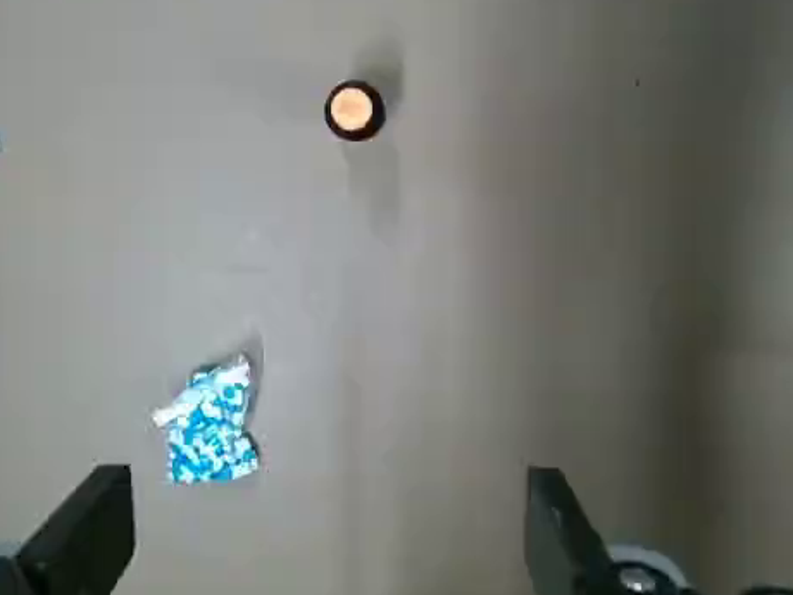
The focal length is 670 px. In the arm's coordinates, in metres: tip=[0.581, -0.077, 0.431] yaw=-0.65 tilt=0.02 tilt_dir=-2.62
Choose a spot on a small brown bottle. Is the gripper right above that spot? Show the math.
Small brown bottle: pixel (354, 111)
Spot straight below the gripper: (372, 244)
Error right in the picture: about -0.010 m
Error up in the picture: about 0.107 m
Picture right, in the arm's axes = (cos(yaw), sin(yaw)) = (cos(-0.65), sin(-0.65)) = (0.796, -0.605)
Picture up, in the arm's axes = (-sin(yaw), cos(yaw)) = (0.605, 0.796)
Move = error right * picture right + error up * picture up = -0.010 * (0.796, -0.605) + 0.107 * (0.605, 0.796) = (0.057, 0.091) m
Goal = tip + move = (0.581, -0.077) + (0.057, 0.091) = (0.638, 0.014) m
Length of the move = sqrt(0.057^2 + 0.091^2) = 0.107 m
Lined up (within 0.02 m)? 0.107 >= 0.02, so no
